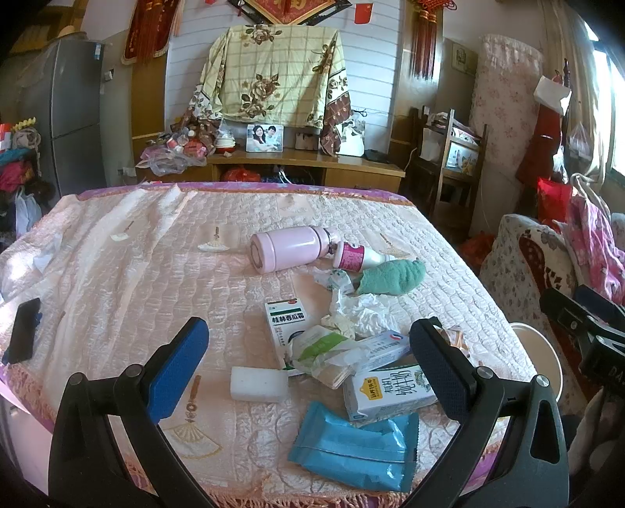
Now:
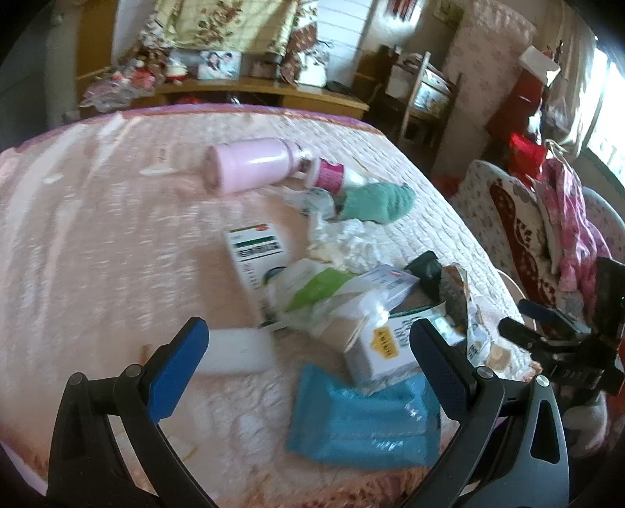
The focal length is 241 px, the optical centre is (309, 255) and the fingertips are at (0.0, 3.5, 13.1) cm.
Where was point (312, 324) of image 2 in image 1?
[312, 369]
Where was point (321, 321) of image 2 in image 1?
[318, 367]
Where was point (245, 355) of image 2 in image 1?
[266, 386]
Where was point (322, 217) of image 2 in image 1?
[342, 293]
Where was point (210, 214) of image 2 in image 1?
[255, 288]
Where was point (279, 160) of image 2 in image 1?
[311, 245]
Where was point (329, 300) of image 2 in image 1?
[326, 353]
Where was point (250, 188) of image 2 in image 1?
[287, 268]
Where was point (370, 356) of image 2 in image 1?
[358, 396]
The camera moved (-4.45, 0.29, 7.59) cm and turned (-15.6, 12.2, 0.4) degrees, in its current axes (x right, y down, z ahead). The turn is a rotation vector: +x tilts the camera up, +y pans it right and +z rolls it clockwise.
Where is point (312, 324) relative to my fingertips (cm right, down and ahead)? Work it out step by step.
Match in image 1: (312, 369)
Lens distortion: small
With the camera's turn undone = (312, 369) rotated by (15.6, -12.2, -0.4) degrees = (262, 298)
Shift in x = 262 − 312 = -50 px
Pixels from centre = 262 − 309 = -47 px
Depth = (focal length × move right − pixels from centre × move ahead) ÷ shift = (241 × (-4.45) − (-47) × 7.59) ÷ (-50) = (-1072.45 − (-356.73)) ÷ (-50) = -715.72 ÷ (-50) = 14.3 cm
Right of the camera = (x − centre x) × depth ÷ focal length = (312 − 309) × 14.3 ÷ 241 = 0.2 cm
Down from the camera = (y − centre y) × depth ÷ focal length = (324 − 255) × 14.3 ÷ 241 = 4.1 cm
From the fingertips = (right, down, depth) − fingertips = (0.2, 4.1, 14.3) − (0.0, 3.5, 13.1) = (0.2, 0.6, 1.2) cm
Between the fingers? maybe
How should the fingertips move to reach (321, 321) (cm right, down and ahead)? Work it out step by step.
Match in image 1: (318, 367)
Lens distortion: small
With the camera's turn undone = (318, 367) rotated by (15.6, -12.2, -0.4) degrees = (268, 295)
Shift in x = 268 − 321 = -53 px
Pixels from centre = 268 − 309 = -41 px
Depth = (focal length × move right − pixels from centre × move ahead) ÷ shift = (241 × (-4.45) − (-41) × 7.59) ÷ (-53) = (-1072.45 − (-311.19)) ÷ (-53) = -761.26 ÷ (-53) = 14.4 cm
Right of the camera = (x − centre x) × depth ÷ focal length = (321 − 309) × 14.4 ÷ 241 = 0.7 cm
Down from the camera = (y − centre y) × depth ÷ focal length = (321 − 255) × 14.4 ÷ 241 = 3.9 cm
From the fingertips = (right, down, depth) − fingertips = (0.7, 3.9, 14.4) − (0.0, 3.5, 13.1) = (0.7, 0.4, 1.3) cm
Between the fingers? maybe
